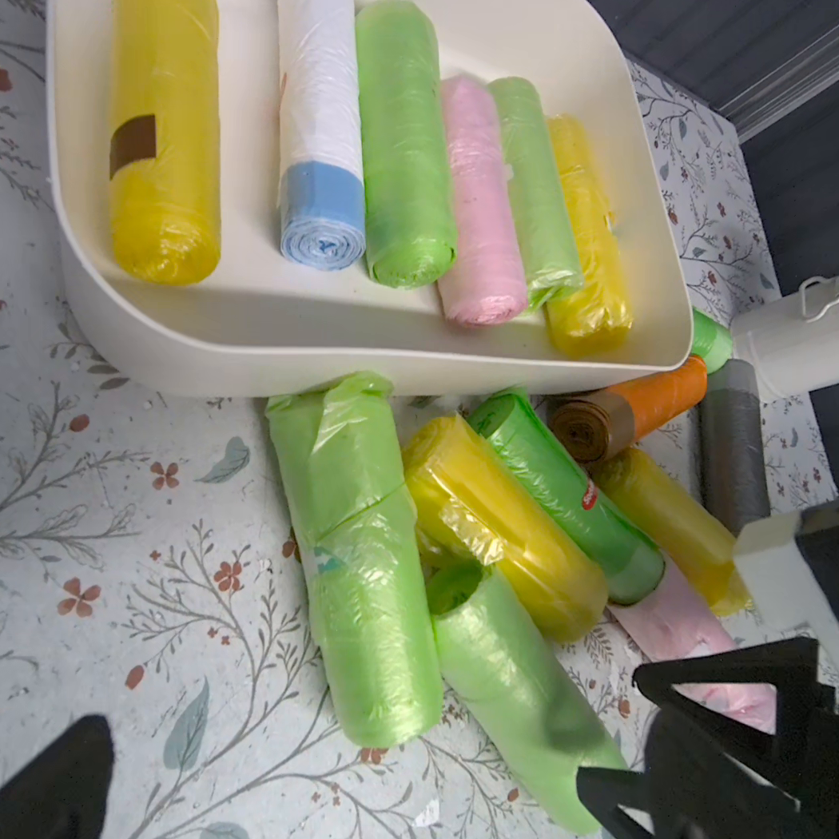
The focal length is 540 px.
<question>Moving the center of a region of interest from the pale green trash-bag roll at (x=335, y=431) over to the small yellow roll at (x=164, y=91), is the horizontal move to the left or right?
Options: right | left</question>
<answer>left</answer>
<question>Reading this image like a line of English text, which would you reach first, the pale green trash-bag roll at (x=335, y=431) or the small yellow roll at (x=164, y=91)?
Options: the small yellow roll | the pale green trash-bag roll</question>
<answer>the small yellow roll</answer>
